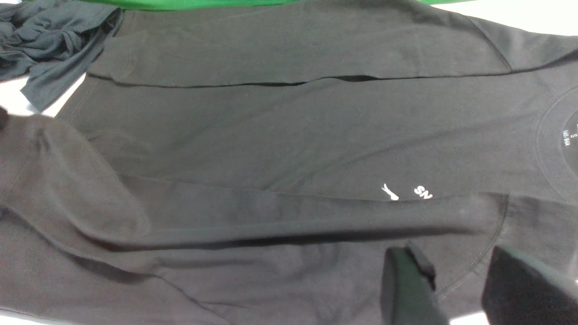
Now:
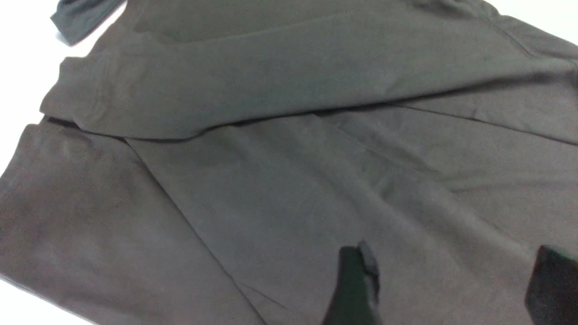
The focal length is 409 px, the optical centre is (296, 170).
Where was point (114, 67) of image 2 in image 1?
[77, 122]
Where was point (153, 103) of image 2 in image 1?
[113, 142]
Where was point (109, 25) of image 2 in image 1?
[71, 93]
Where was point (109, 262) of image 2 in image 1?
[81, 273]
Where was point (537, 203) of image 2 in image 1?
[442, 149]
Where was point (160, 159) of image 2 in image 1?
[123, 182]
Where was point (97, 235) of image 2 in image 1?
[69, 254]
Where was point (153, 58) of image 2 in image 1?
[112, 109]
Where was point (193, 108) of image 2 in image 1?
[149, 139]
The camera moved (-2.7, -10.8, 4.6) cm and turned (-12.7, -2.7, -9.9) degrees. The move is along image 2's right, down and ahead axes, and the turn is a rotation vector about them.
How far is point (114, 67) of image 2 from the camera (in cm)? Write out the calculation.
Match in image 1: (77, 122)
Lens distortion: small
Without the rotation = (77, 122) rotated by (12.7, 2.7, 9.9) degrees = (108, -9)
Shift in y = -9 - 67 = -76 px
Pixels from centre = -9 - 170 = -179 px
Depth = (focal length · move down - pixels from centre · move ahead) / shift = (409 · (-10.8) - (-179) · 4.6) / (-76) = (-4417.2 - (-823.4)) / (-76) = -3593.8 / (-76) = 47.3 cm
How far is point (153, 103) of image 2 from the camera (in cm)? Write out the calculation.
Match in image 1: (113, 142)
Lens distortion: small
Without the rotation = (113, 142) rotated by (12.7, 2.7, 9.9) degrees = (143, 19)
Shift in y = 19 - 103 = -84 px
Pixels from centre = 19 - 170 = -151 px
Depth = (focal length · move down - pixels from centre · move ahead) / shift = (409 · (-10.8) - (-151) · 4.6) / (-84) = (-4417.2 - (-694.6)) / (-84) = -3722.6 / (-84) = 44.3 cm
